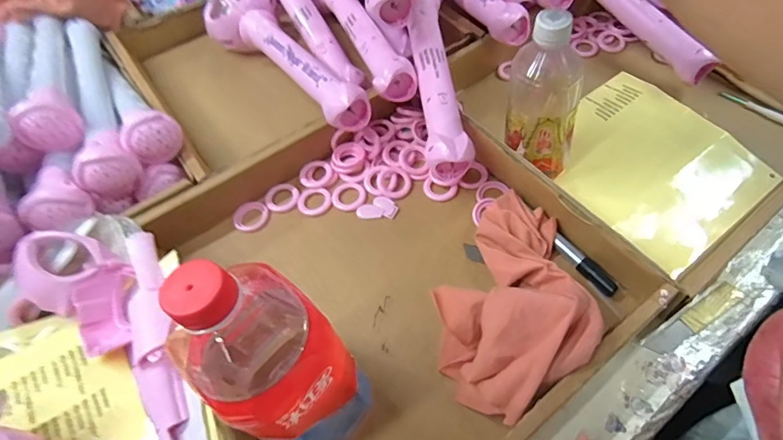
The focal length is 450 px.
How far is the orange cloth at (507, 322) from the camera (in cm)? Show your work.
Endpoints: (457, 400), (587, 290)
Physical size: about 14.9 cm
Apparent size = sqrt((587 - 457)^2 + (400 - 290)^2) = 170 px
Distance = focal length * physical size / apparent size = 450 * 14.9 / 170 = 39.4 cm
